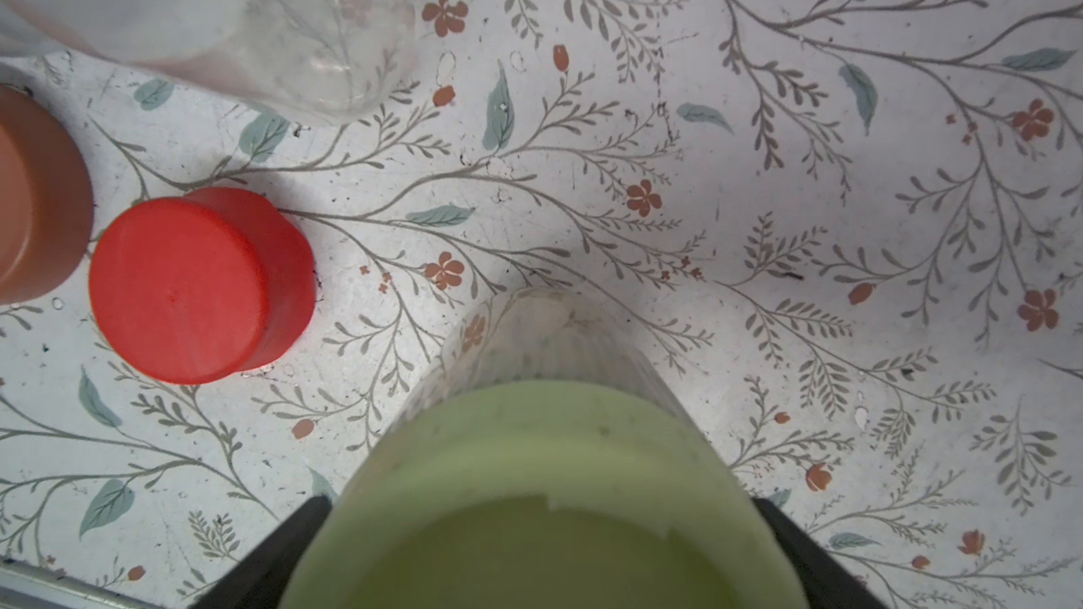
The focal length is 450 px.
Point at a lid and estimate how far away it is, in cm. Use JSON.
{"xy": [176, 274], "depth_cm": 16.0}
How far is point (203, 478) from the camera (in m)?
0.204
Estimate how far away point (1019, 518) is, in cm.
21.0
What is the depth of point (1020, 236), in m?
0.193
